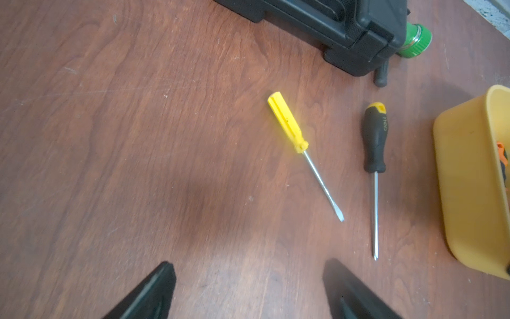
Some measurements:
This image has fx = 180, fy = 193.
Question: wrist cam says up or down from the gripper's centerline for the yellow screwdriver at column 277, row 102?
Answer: up

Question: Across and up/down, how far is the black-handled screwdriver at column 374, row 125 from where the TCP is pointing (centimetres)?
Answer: 15.8 to the right, 2.5 up

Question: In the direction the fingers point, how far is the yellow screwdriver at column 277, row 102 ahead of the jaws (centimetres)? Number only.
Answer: 14.2

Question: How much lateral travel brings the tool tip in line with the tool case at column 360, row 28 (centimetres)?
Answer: 12.1 to the right

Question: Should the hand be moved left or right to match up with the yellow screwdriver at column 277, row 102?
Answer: right

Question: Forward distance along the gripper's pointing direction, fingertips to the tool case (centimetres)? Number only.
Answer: 17.7

